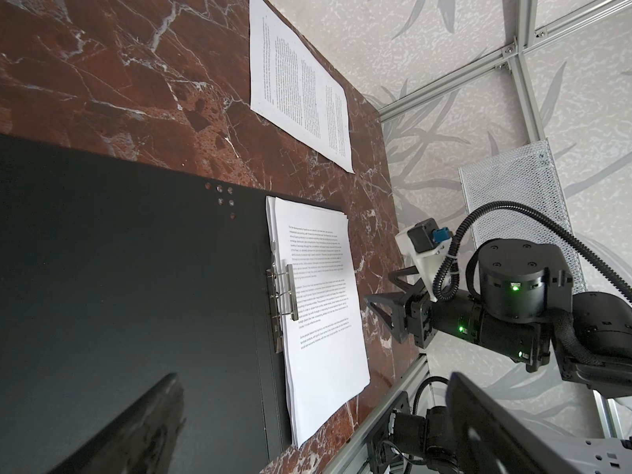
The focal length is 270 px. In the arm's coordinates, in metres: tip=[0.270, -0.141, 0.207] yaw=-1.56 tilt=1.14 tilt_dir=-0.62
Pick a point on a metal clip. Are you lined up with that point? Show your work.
Metal clip: pixel (288, 291)
Going straight down, the gripper lands at: (112, 366)
Gap right in the image: about 0.172 m
Gap up in the image: about 0.073 m
Image right, in the arm's axes = (cos(yaw), sin(yaw)) = (cos(-1.56), sin(-1.56)) = (0.011, -1.000)
Image up, in the arm's axes = (-sin(yaw), cos(yaw)) = (1.000, 0.011)
Move = gap right * image right + gap up * image up = 0.172 * (0.011, -1.000) + 0.073 * (1.000, 0.011) = (0.075, -0.171) m
New position = tip + move = (0.270, -0.141) + (0.075, -0.171) = (0.345, -0.312) m
Length of the move = sqrt(0.075^2 + (-0.171)^2) = 0.187 m
Lined up (within 0.02 m)? 0.187 >= 0.02, so no
